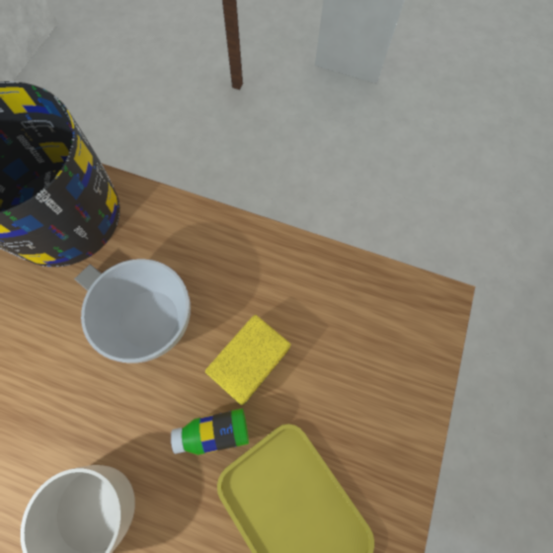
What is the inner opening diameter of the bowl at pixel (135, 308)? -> approx. 13.6 centimetres
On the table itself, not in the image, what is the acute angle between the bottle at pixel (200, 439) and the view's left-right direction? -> approx. 11°
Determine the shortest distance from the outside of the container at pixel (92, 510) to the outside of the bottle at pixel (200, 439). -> approx. 6.8 centimetres
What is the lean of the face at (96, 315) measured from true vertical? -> approx. 17°
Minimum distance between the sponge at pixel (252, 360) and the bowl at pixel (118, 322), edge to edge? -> approx. 5.4 centimetres
